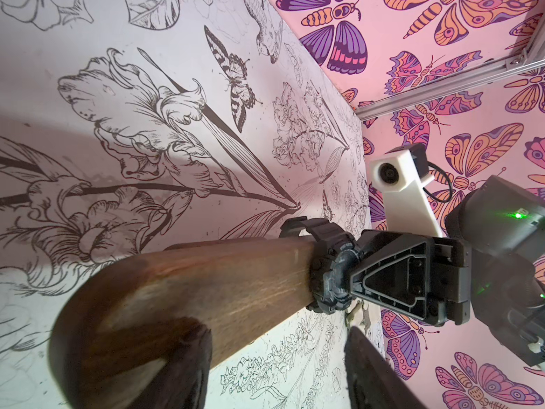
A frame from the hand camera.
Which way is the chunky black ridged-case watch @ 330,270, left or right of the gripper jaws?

Should be right.

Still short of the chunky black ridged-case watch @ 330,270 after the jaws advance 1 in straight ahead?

Yes

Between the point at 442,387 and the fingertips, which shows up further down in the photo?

The point at 442,387 is further down in the photo.

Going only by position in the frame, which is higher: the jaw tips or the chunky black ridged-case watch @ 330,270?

The chunky black ridged-case watch @ 330,270 is higher in the frame.

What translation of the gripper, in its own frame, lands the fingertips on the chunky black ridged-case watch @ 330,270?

Move the gripper 1.5 in to the right, 1.2 in down and 2.8 in forward.

